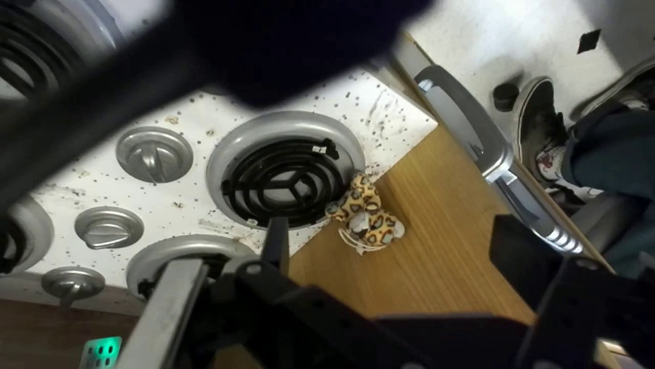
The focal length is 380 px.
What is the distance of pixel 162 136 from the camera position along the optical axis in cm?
25.4

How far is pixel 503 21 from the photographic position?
0.91m

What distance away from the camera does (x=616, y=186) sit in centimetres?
78.9

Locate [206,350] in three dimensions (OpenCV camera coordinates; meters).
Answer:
(-0.034, 0.047, 0.107)

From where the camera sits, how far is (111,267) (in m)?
0.35

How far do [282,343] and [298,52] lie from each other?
0.601 feet

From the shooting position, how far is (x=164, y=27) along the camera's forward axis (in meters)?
0.20

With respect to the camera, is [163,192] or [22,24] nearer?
[22,24]

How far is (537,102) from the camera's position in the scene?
1.01 meters

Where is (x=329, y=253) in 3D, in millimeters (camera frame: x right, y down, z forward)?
(3, 63, 342)

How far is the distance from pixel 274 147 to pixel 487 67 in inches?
35.54

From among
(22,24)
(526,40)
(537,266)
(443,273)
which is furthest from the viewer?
(526,40)

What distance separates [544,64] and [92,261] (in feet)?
3.73

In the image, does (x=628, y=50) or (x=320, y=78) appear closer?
(x=320, y=78)

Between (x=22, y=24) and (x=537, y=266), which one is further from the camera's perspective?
(x=22, y=24)

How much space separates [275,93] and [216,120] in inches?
1.74

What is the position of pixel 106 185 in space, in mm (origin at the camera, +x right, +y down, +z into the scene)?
(-163, 1, 278)

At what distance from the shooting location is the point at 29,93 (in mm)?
209

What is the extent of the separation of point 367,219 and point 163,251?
7.35 inches

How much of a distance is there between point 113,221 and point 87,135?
8.9cm

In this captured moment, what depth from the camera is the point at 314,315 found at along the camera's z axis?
0.09 m

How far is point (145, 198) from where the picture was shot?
297 mm

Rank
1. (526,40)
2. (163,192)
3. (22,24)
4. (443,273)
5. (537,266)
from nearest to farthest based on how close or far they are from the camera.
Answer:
(537,266), (22,24), (443,273), (163,192), (526,40)
